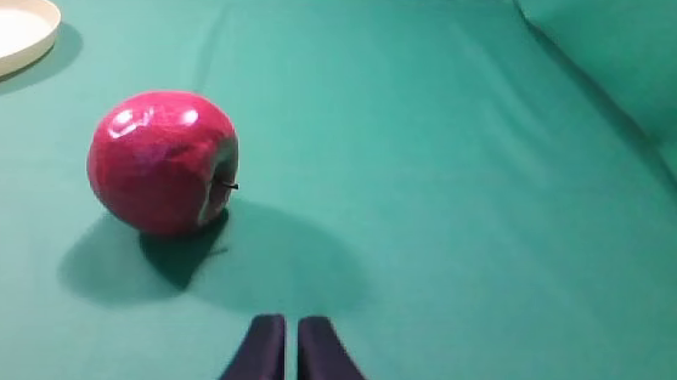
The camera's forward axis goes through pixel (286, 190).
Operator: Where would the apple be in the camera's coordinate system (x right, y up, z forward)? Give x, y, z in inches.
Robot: -2.4, 0.8, 11.8
